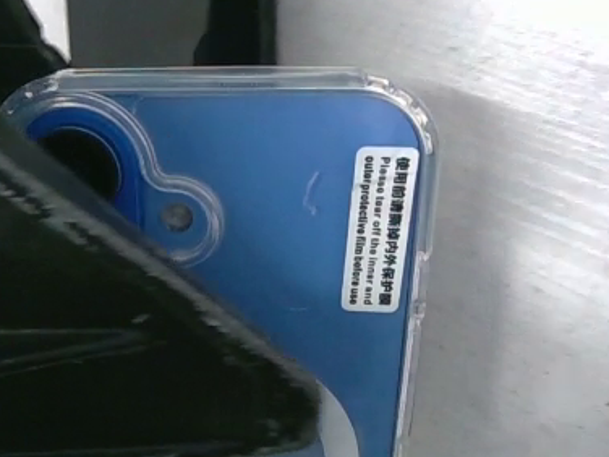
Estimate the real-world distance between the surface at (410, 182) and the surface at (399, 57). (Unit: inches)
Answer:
~2.0in.
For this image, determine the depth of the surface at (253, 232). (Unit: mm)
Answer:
~93mm.
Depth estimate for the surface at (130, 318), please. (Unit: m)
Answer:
~0.080m.
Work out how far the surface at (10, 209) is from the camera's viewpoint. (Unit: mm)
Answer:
~70mm.
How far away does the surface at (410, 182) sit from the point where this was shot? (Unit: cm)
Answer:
~9.4cm.
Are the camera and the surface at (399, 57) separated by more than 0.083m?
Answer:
Yes.
